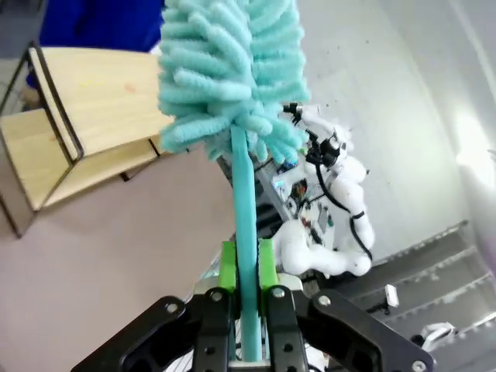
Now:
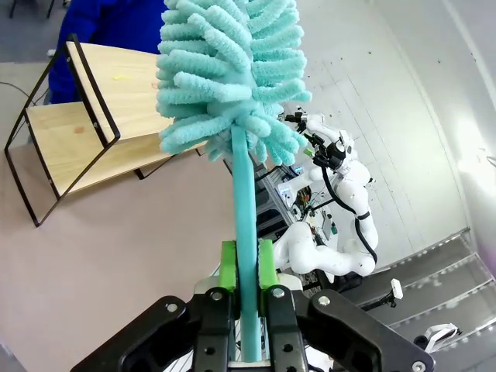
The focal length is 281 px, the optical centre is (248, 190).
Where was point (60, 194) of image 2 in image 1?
[35, 208]
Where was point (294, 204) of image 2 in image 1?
[290, 197]
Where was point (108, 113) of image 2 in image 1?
[71, 127]
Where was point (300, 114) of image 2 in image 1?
[295, 104]
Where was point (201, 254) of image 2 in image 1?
[191, 257]
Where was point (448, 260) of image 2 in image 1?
[445, 253]
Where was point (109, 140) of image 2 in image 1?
[74, 157]
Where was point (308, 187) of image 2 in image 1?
[303, 180]
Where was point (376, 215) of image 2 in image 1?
[371, 209]
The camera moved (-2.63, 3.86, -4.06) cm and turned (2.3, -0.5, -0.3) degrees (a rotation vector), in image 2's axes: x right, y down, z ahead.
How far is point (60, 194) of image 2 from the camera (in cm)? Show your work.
Same point in image 1: (35, 208)
Lens distortion: too large to triangulate
Depth by eye ≈ 43.1 cm
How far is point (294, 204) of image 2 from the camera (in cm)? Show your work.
Same point in image 1: (290, 197)
Lens distortion: small
With the camera's turn undone = (290, 197) rotated by (-2.3, 0.5, 0.3) degrees = (293, 209)
Disparity in y = 209 - 204 = 5 px, too small to triangulate
Depth by eye ≈ 252.0 cm
